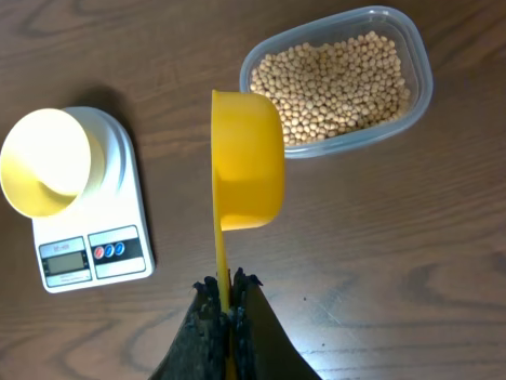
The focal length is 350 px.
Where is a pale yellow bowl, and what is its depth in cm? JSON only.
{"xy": [52, 153], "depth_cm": 41.8}
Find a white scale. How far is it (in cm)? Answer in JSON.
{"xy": [93, 248], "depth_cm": 42.2}
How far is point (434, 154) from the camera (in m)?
0.350
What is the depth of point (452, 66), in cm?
35.4
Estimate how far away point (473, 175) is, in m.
0.339
